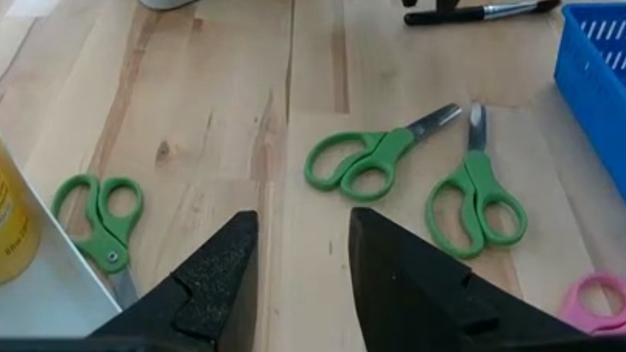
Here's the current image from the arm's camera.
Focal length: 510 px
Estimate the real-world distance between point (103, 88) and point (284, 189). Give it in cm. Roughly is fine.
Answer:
17
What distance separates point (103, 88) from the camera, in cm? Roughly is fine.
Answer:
37
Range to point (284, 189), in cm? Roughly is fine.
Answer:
32
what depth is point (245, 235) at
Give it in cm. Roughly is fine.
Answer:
9
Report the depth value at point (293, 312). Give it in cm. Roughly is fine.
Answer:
27
